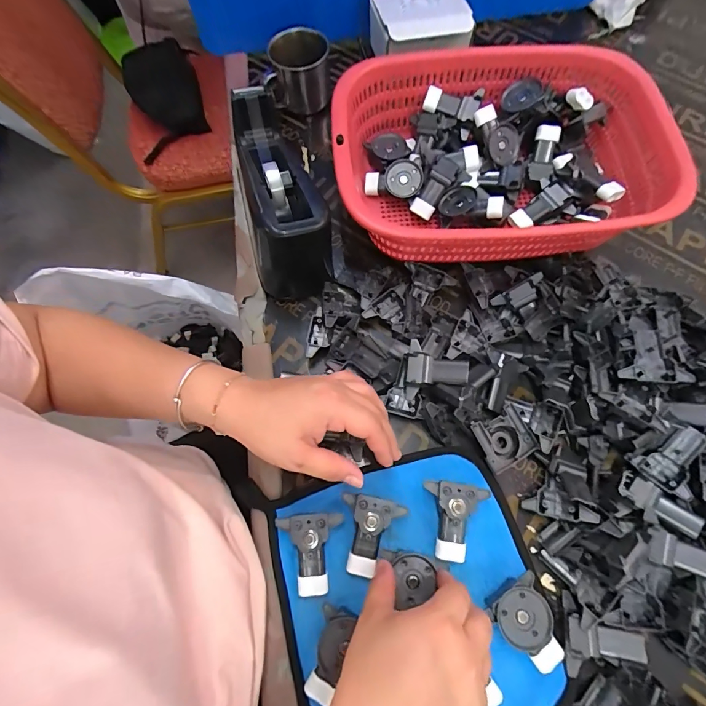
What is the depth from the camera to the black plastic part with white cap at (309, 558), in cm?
32.6
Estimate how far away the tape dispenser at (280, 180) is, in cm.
40.8
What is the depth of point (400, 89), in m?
0.384
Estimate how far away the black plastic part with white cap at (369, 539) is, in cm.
33.2
